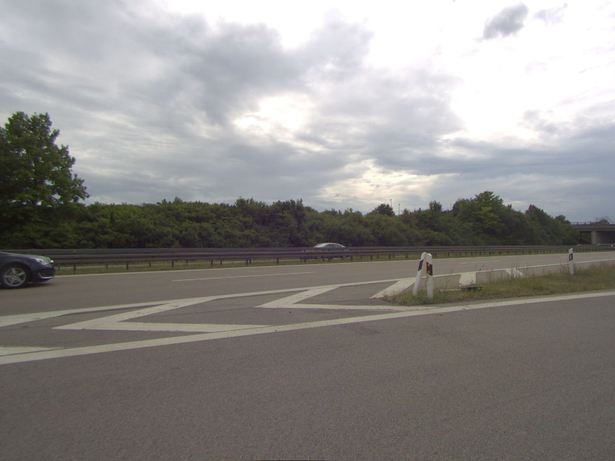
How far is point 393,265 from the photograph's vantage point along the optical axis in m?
18.5

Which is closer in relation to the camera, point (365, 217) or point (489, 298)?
point (489, 298)

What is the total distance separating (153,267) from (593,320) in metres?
14.8

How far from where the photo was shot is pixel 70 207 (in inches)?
1296

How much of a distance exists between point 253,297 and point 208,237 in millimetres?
30151

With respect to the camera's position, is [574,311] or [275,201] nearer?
[574,311]

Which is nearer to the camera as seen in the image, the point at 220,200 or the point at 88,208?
the point at 88,208

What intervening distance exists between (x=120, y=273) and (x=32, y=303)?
6.00 m

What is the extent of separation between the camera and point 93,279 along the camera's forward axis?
11354 mm

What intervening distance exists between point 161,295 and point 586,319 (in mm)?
8494

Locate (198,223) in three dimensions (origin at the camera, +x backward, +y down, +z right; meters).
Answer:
(-37.81, -0.74, -11.04)

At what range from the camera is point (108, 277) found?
1200 cm

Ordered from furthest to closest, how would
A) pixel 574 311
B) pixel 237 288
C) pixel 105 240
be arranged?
pixel 105 240
pixel 237 288
pixel 574 311

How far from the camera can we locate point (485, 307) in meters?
7.95

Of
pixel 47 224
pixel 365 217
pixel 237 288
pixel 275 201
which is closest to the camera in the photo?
pixel 237 288

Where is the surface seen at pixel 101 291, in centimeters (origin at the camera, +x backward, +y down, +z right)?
(-908, 143, -507)

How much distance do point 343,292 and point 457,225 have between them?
70405 mm

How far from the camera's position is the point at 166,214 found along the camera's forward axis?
39872 millimetres

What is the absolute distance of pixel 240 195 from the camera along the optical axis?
47.6 meters

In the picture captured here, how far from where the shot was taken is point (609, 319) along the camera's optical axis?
7075 mm

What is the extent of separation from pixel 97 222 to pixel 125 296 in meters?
28.6

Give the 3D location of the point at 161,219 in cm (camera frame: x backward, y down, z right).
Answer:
(-3679, -99, -1448)

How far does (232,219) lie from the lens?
138 feet
